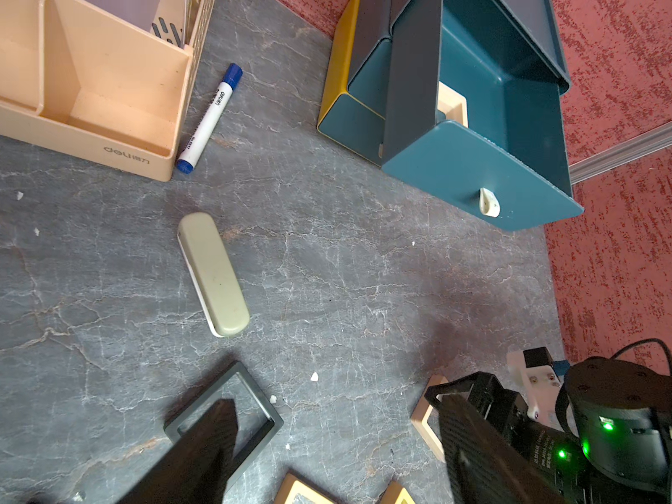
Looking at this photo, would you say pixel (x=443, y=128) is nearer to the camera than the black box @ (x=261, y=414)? Yes
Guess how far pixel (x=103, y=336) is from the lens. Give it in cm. Approx. 22.6 cm
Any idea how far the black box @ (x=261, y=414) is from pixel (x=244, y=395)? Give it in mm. Approx. 24 mm
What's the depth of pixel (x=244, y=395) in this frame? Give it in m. Approx. 0.269 m
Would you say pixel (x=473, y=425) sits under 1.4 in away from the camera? No
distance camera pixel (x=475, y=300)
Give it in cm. Approx. 49.0 cm
